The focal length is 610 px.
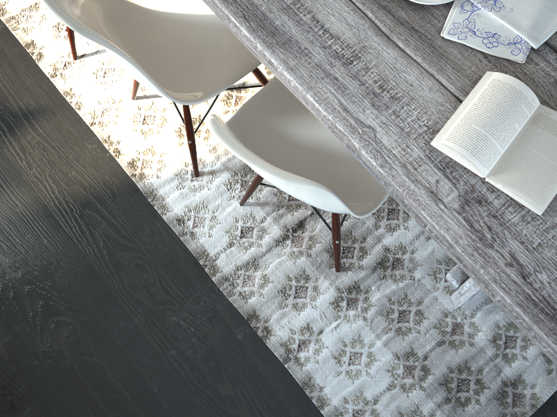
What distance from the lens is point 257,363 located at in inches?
73.4

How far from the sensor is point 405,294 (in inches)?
75.1

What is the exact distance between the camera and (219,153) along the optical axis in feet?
6.91

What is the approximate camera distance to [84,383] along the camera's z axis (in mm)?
1871

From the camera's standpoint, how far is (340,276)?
6.36ft

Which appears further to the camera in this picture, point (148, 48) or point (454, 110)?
point (148, 48)

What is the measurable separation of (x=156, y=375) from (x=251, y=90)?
102 cm

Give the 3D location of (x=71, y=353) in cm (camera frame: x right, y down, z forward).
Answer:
(-64, 45, 190)

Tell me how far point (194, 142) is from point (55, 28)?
2.68ft

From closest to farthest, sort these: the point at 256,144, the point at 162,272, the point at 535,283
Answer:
1. the point at 535,283
2. the point at 256,144
3. the point at 162,272

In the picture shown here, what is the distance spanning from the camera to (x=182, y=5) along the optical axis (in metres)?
1.84

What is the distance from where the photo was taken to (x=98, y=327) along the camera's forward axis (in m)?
1.93

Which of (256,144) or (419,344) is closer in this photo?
(256,144)

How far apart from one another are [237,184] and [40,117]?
764mm

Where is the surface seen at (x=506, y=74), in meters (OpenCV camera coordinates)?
(0.47, -0.28, 1.27)

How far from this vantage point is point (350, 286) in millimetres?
1923

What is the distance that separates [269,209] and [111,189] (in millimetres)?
541

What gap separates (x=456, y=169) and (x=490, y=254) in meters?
0.18

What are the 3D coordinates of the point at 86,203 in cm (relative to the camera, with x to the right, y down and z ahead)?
(-65, -2, 207)

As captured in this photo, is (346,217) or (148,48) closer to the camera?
(148,48)

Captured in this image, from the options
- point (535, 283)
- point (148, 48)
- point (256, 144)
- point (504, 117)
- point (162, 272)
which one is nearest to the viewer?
point (535, 283)

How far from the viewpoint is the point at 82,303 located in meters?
1.96

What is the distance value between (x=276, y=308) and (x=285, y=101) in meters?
0.64
